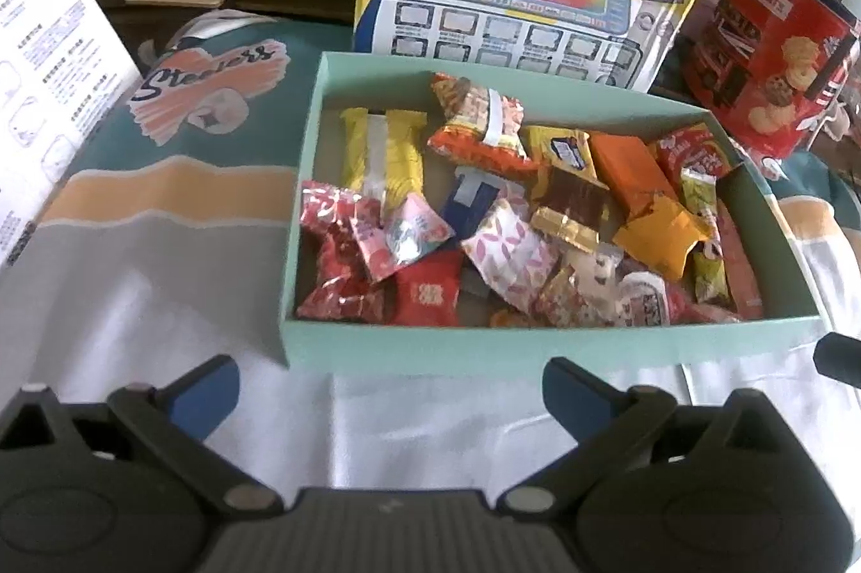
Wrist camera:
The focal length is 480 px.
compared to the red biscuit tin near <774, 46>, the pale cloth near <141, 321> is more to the left in this shot.
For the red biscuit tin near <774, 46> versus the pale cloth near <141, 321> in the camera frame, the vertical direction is up.
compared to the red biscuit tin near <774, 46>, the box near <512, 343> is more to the left in this shot.
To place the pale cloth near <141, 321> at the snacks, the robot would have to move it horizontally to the right in the image.
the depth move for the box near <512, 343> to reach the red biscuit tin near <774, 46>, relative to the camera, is farther
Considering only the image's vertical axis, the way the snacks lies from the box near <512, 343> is up.
